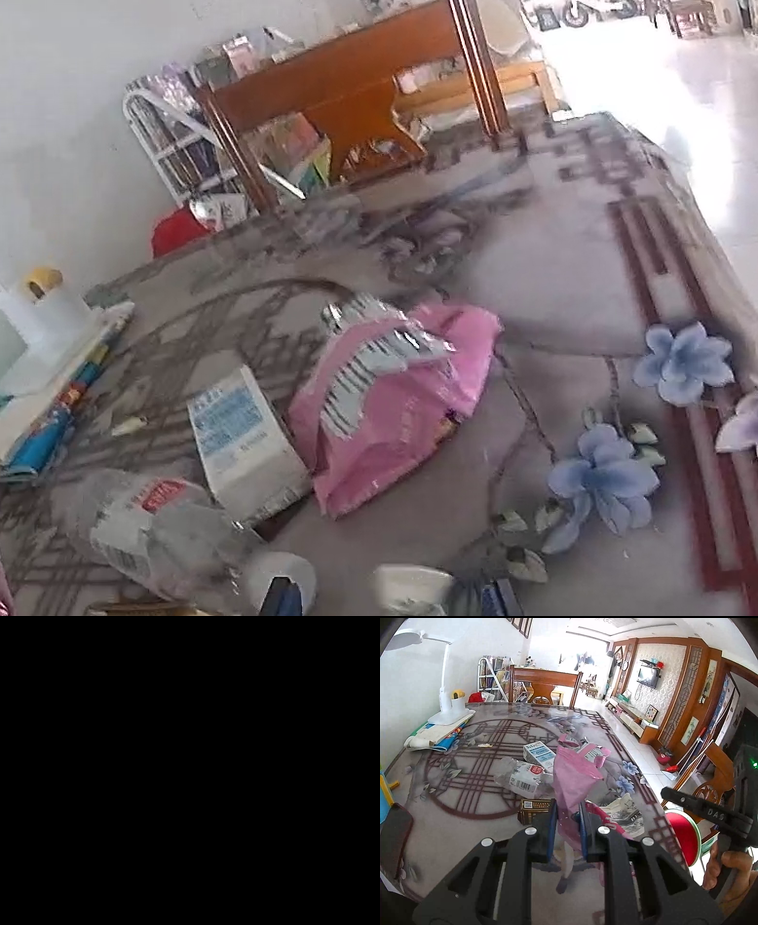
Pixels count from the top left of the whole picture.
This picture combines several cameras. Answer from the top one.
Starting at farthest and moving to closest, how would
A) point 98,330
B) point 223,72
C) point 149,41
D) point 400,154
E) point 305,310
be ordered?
point 223,72 > point 149,41 > point 400,154 > point 98,330 > point 305,310

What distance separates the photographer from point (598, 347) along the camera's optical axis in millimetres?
329

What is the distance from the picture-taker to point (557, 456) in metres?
0.28

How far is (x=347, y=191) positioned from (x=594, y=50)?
4.32m

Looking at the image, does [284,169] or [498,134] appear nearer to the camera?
[498,134]

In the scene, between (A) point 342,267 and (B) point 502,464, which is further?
(A) point 342,267

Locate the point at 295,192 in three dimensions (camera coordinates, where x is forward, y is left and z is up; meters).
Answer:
(1.250, 0.175, 0.248)

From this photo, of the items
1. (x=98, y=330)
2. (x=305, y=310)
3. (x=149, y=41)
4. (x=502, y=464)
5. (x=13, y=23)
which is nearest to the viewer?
(x=502, y=464)

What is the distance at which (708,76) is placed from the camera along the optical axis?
2973mm

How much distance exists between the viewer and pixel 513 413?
0.31m

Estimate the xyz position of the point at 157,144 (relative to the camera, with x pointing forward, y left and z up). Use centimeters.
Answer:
(123.8, 48.0, 38.3)

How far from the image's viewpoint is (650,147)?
0.55 metres

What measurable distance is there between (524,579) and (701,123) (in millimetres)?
2818

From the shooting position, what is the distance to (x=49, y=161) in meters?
0.99

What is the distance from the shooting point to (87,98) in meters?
1.12

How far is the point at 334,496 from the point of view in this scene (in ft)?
0.97

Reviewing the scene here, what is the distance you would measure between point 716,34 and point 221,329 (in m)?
4.79

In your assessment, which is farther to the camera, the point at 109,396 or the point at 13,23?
the point at 13,23

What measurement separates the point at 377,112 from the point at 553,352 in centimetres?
55.7

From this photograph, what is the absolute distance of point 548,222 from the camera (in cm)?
47.9

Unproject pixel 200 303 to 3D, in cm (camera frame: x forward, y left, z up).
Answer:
(66.2, 20.1, 1.1)

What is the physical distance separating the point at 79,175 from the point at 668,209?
103.3cm

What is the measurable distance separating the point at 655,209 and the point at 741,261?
135.9cm
